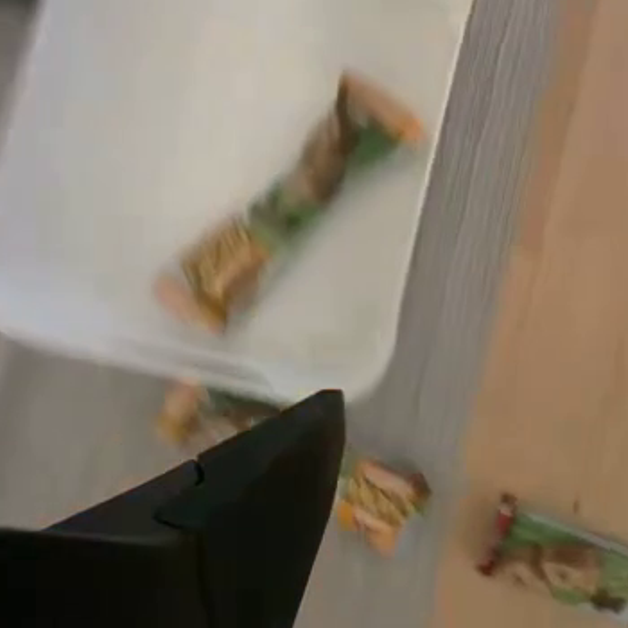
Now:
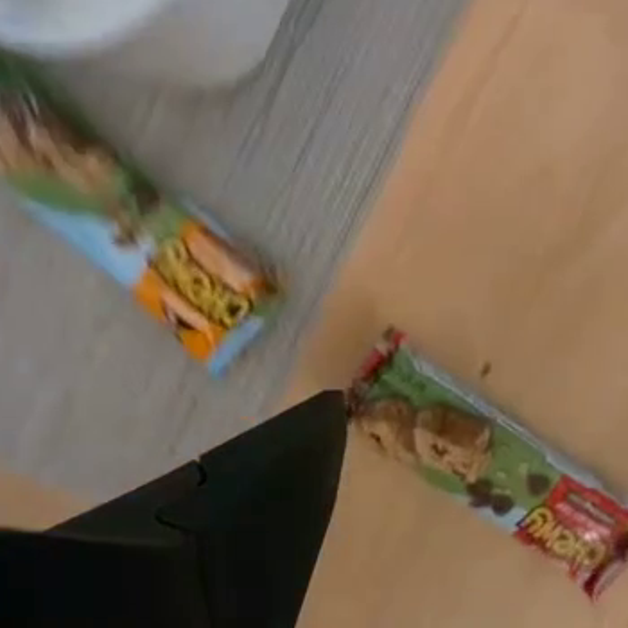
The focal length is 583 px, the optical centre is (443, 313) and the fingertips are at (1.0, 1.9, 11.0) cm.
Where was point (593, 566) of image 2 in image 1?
out of view
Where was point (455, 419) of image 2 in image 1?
[569, 550]
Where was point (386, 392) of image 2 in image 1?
[516, 542]
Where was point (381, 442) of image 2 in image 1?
[521, 579]
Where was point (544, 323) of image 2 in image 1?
[608, 463]
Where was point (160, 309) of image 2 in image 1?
[353, 524]
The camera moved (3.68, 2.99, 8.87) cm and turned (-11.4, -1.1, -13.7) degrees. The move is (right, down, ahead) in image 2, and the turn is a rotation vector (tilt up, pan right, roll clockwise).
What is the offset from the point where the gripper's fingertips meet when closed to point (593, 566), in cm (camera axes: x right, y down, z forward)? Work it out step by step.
Match in image 1: out of view, so can't triangulate
Estimated depth ≈ 19.6 cm
Right of the camera = (x - centre x) × depth / focal length = (593 - 443) × 19.6 / 583 = 5.0 cm
Down from the camera = (y - centre y) × depth / focal length = (566 - 313) × 19.6 / 583 = 8.5 cm
Offset = (right, down, depth) - fingertips = (5.0, 8.5, 19.6) - (1.0, 1.9, 11.0) = (4.0, 6.6, 8.6) cm
Between the fingers? no
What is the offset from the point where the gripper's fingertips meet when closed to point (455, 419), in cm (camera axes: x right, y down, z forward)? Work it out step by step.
Match in image 1: (569, 550)
Lens distortion: small
Without the rotation = (569, 550) rotated by (11.4, 1.1, 13.7) degrees = (530, 447)
Disparity in x = 530 - 455 = 75 px
Pixels from centre = 530 - 443 = 87 px
Depth = (focal length × move right - pixels from centre × move ahead) / disparity = (583 × 3.68 - 87 × 8.87) / 75 = (2145.44 - 771.69) / 75 = 1373.75 / 75 = 18.3 cm
Right of the camera = (x - centre x) × depth / focal length = (455 - 443) × 18.3 / 583 = 0.4 cm
Down from the camera = (y - centre y) × depth / focal length = (419 - 313) × 18.3 / 583 = 3.3 cm
Offset = (right, down, depth) - fingertips = (0.4, 3.3, 18.3) - (1.0, 1.9, 11.0) = (-0.6, 1.4, 7.3) cm
Between the fingers? no
